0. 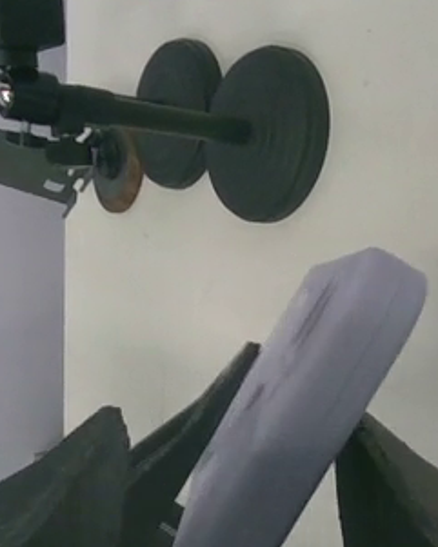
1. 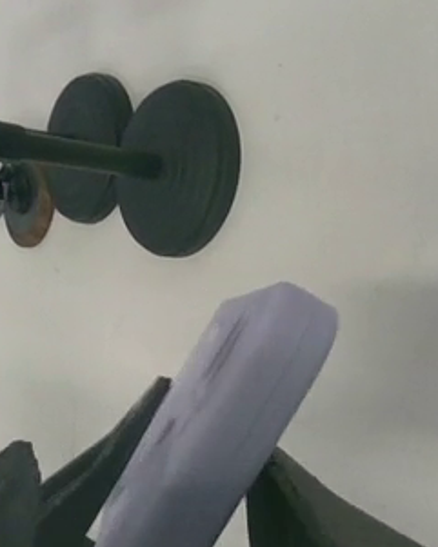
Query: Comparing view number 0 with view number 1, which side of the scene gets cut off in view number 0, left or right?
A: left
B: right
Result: B
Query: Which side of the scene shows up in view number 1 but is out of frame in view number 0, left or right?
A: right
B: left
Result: A
